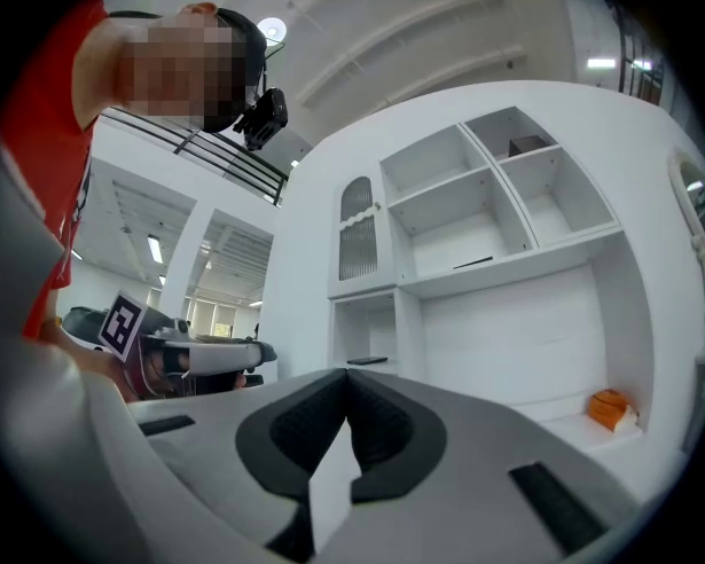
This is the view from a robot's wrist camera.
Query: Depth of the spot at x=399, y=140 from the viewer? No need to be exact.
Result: About 101 cm
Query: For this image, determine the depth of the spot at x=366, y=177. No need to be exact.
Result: About 73 cm
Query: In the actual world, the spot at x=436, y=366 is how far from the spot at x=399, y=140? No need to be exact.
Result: About 140 cm
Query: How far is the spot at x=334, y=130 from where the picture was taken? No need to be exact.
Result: About 269 cm
